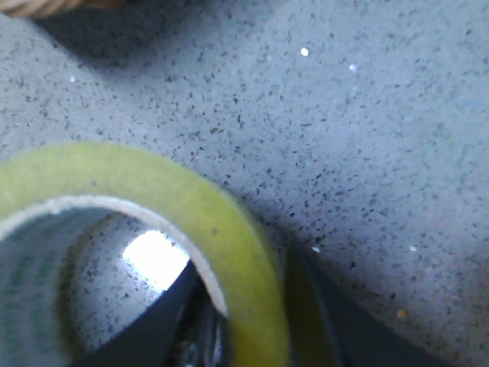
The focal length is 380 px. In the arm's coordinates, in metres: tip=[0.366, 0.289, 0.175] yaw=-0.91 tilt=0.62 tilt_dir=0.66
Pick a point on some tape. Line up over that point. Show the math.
Tape: pixel (51, 181)
Going straight down, the gripper lands at: (251, 277)
Offset right in the image ≈ -0.050 m
Offset up in the image ≈ 0.025 m
Image right, in the arm's axes = (cos(yaw), sin(yaw)) = (cos(-0.91), sin(-0.91)) = (0.614, -0.790)
Image up, in the arm's axes = (-sin(yaw), cos(yaw)) = (0.790, 0.614)
Move = offset right × image right + offset up × image up = -0.050 × (0.614, -0.790) + 0.025 × (0.790, 0.614) = (-0.011, 0.055) m
Goal = tip + move = (0.366, 0.289) + (-0.011, 0.055) = (0.355, 0.344) m
Length of the move = √((-0.011)² + 0.055²) = 0.056 m
Lined up already (within 0.02 m)? 0.056 ≥ 0.02, so no
